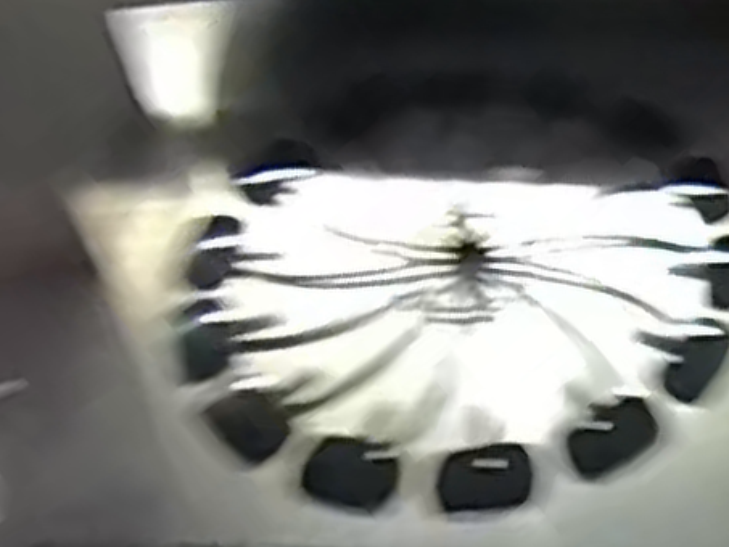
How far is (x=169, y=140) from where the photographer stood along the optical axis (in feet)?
2.746

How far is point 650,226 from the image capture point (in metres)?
0.709

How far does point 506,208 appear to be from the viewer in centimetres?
73.8

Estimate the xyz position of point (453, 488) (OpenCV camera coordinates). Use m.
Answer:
(0.046, 0.107, 0.619)

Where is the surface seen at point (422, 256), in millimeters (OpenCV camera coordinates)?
(36, -10, 726)

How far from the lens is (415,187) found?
0.765 m

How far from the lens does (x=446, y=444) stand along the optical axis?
0.636 m

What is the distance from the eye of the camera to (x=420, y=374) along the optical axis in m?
0.673

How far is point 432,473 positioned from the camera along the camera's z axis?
628mm

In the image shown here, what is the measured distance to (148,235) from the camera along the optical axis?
30.71 inches

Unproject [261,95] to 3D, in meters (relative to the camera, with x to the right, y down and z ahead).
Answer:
(-0.064, -0.119, 0.833)

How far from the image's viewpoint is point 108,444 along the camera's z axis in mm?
675
